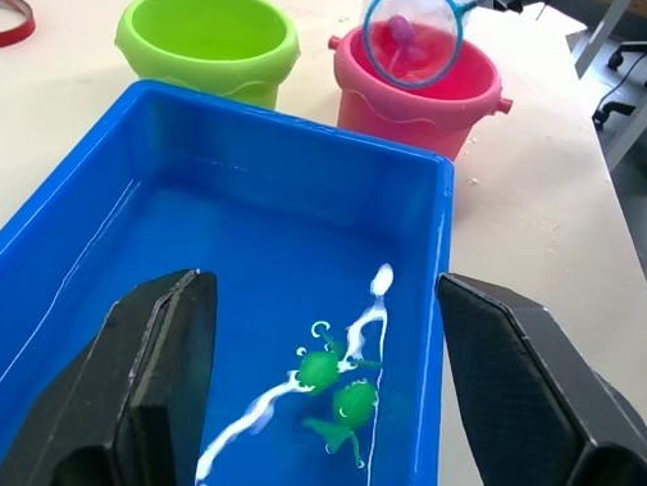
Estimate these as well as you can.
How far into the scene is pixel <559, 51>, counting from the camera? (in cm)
61.8 cm

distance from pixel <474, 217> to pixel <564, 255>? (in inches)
2.7 in

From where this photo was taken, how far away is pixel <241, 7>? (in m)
0.356 m

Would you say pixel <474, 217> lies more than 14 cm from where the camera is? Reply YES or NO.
YES

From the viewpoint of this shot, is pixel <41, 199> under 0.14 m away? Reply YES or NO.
NO

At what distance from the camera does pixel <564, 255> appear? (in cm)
35.1 cm

